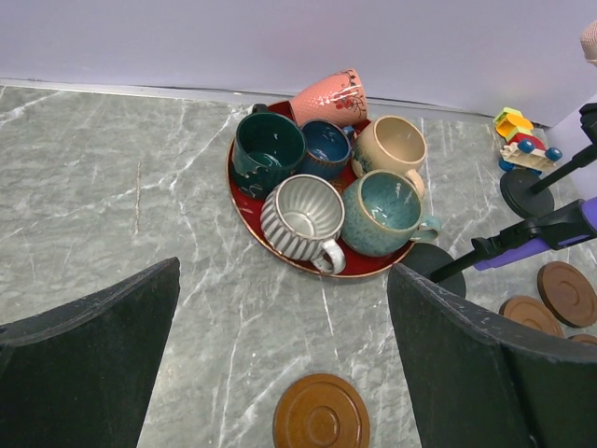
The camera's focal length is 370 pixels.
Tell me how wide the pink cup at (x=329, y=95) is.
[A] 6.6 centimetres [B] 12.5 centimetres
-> [A] 6.6 centimetres
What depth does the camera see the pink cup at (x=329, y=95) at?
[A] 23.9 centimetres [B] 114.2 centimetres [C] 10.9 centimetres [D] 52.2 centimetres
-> [D] 52.2 centimetres
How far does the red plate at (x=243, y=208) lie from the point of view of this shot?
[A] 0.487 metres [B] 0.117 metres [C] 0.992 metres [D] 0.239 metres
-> [A] 0.487 metres
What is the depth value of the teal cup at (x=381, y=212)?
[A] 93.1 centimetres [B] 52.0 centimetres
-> [B] 52.0 centimetres
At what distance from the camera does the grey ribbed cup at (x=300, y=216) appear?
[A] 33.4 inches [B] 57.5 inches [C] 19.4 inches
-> [C] 19.4 inches
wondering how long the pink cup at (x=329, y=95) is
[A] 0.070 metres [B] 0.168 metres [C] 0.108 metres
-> [C] 0.108 metres
